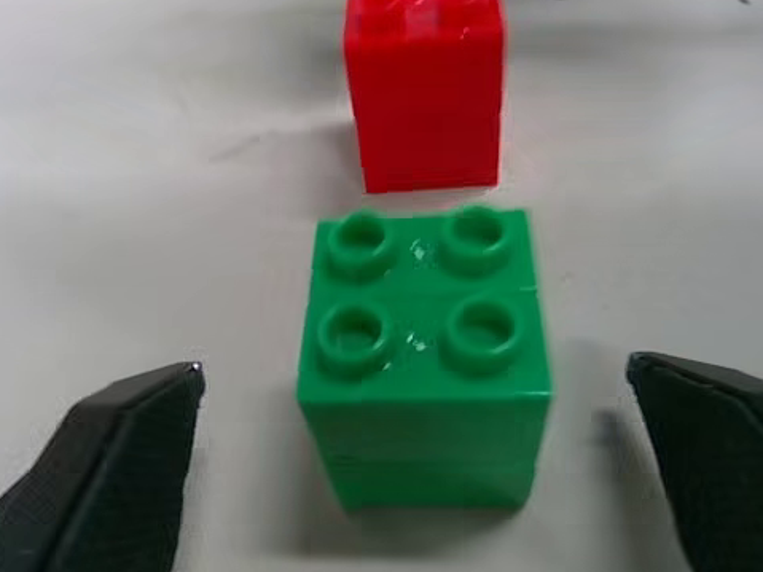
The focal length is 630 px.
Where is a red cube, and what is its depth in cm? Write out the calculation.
Location: (422, 27)
Edges: (348, 78), (502, 78)
Apparent size = 502 - 348 = 154 px
Real size ≈ 3.0 cm
Distance = focal length · real size / apparent size = 630 · 3.0 / 154 = 12.3 cm
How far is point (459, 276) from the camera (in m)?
0.087
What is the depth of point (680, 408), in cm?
8.6
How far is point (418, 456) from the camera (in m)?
0.088
